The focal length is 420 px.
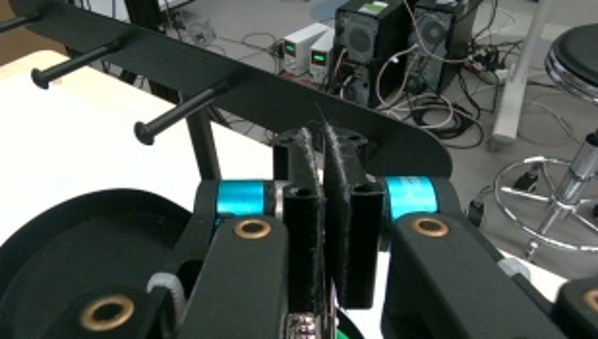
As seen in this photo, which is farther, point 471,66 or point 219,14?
point 219,14

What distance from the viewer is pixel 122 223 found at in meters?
0.35

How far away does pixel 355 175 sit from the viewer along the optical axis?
0.302 ft

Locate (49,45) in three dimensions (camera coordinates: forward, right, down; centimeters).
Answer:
(177.8, -107.5, -53.3)

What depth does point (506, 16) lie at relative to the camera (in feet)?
6.92

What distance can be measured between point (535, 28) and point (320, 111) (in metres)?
1.53

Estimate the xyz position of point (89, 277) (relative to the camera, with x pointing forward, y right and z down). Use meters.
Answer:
(0.310, -0.160, 0.083)

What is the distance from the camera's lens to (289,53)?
5.697 ft

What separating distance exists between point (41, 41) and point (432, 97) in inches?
63.94

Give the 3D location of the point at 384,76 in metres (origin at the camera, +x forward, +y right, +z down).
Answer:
(1.539, 0.304, -0.332)

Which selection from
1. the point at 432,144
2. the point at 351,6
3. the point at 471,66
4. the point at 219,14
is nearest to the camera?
the point at 432,144

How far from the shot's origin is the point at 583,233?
113.8 centimetres

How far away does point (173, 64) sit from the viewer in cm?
18.1

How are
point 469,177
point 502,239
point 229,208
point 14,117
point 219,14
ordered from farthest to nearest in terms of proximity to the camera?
1. point 219,14
2. point 469,177
3. point 502,239
4. point 14,117
5. point 229,208

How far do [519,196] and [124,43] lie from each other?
1266 millimetres

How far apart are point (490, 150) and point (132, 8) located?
1237 millimetres

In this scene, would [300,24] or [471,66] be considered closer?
[471,66]

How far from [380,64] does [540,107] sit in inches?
24.74

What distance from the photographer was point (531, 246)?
42.35 inches

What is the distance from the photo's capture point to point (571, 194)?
3.337 feet

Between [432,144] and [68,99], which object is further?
[68,99]

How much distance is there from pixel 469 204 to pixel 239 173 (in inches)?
39.47

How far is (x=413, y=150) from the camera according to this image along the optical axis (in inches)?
5.26
